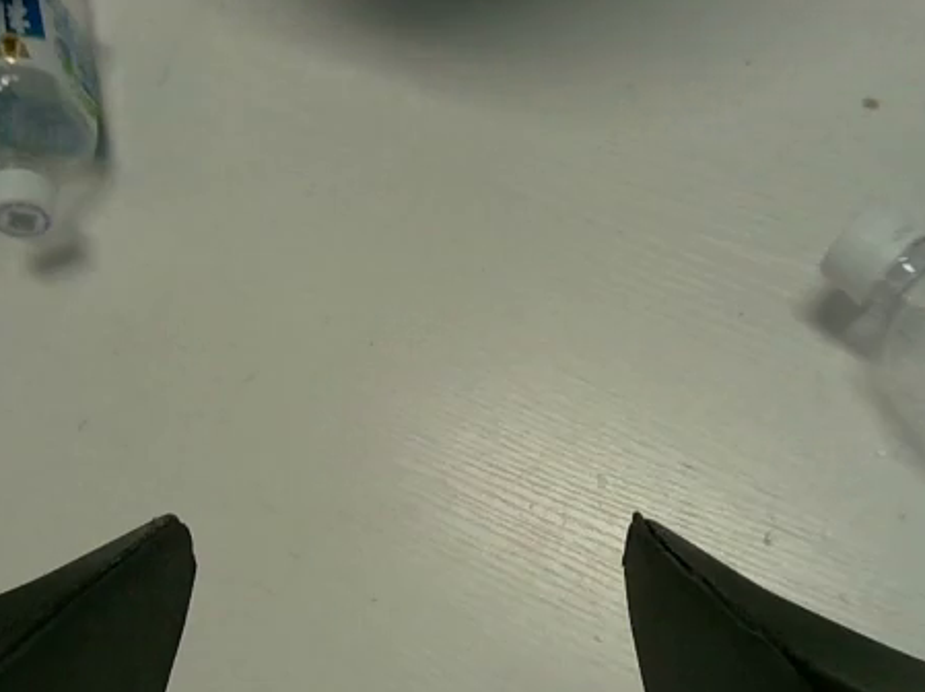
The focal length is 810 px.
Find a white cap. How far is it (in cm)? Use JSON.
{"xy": [17, 194], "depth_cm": 36.0}
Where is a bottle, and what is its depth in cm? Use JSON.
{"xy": [13, 66], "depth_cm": 36.0}
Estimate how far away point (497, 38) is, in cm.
39.2
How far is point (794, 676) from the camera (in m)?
0.08
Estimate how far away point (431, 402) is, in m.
0.34
